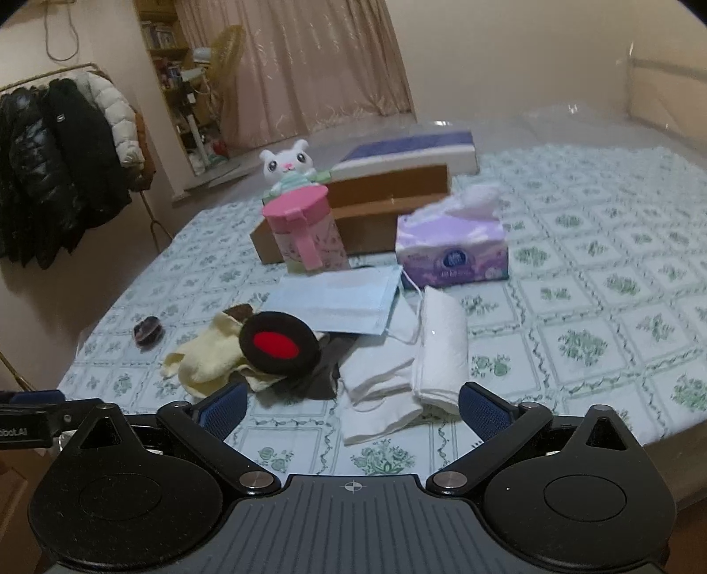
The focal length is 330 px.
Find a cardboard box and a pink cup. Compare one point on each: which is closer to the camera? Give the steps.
Cardboard box: at (411, 190), depth ≈ 63.6 cm
Pink cup: at (300, 218), depth ≈ 38.2 cm
Comparison: 38.2 < 63.6
Closer to the camera: pink cup
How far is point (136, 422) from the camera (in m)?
0.083
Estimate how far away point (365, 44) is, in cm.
165.8
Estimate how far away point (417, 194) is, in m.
0.640
